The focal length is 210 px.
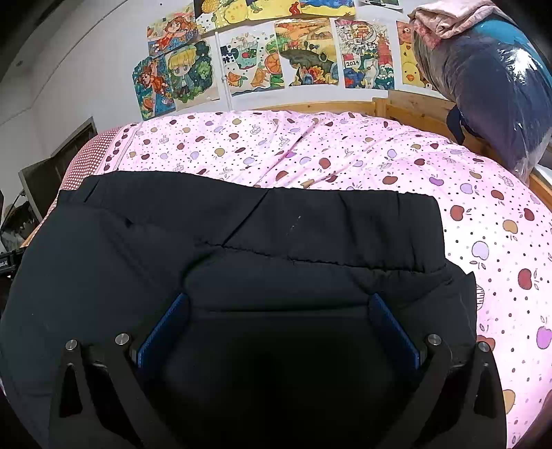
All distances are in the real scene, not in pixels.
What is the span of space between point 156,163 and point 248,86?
2.375 feet

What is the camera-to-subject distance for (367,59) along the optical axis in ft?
2.176

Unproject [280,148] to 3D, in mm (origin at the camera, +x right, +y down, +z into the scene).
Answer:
(5, -137, 325)

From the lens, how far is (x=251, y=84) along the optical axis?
799 millimetres

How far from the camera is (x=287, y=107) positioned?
835mm

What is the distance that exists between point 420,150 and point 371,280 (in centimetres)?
24.9

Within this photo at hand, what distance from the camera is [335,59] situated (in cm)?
68.9

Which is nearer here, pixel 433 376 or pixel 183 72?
pixel 433 376

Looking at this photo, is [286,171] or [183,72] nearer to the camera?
[286,171]

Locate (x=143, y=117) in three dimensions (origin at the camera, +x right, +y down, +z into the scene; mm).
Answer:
(-757, -659, 899)

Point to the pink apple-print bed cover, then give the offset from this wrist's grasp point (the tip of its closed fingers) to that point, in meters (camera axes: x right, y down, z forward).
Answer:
(345, 155), offset (0.096, -0.149, 0.153)

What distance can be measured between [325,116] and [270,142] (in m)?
0.150

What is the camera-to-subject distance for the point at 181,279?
0.138m

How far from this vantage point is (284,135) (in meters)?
0.348

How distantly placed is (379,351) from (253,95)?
1.034 metres

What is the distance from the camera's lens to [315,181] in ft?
0.852

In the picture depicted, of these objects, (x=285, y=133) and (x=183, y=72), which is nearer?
(x=285, y=133)

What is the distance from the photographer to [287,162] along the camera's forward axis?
0.295 m
